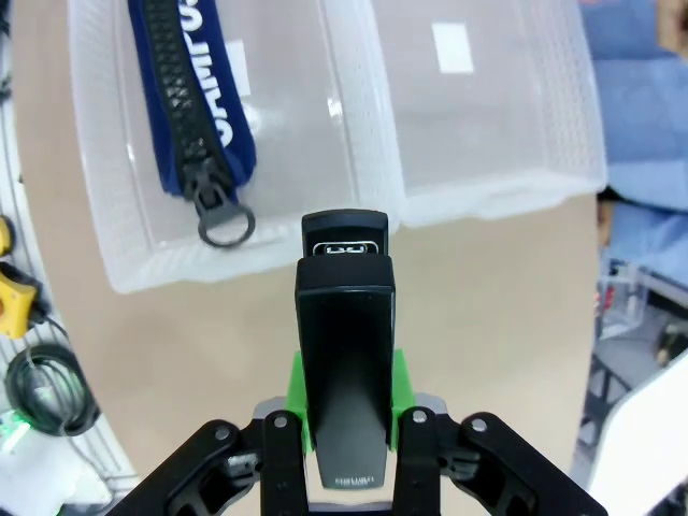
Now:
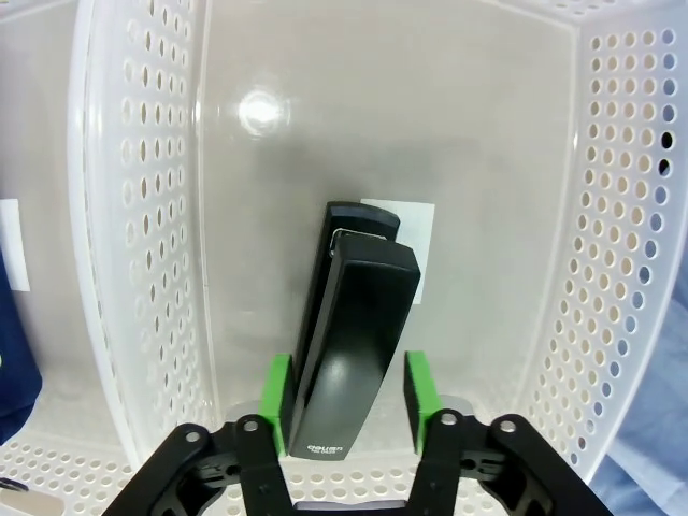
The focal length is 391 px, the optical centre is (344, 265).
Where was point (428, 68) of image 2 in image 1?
out of view
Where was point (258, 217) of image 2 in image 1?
[389, 37]
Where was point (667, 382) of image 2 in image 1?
[635, 130]
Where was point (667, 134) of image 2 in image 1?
out of view
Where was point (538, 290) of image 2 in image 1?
[528, 66]
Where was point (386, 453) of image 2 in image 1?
[483, 175]
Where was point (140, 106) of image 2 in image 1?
out of view
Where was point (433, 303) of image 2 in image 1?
[479, 74]
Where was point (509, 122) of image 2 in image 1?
out of view
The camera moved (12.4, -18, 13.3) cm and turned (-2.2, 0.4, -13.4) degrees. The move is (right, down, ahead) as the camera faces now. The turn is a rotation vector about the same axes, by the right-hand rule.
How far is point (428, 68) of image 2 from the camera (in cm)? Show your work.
Same point in image 1: out of view, so can't triangulate
Depth ≈ 15.5 cm
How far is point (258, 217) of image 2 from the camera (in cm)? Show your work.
Same point in image 1: (389, 37)
Lens distortion: too large to triangulate
Depth ≈ 16.8 cm
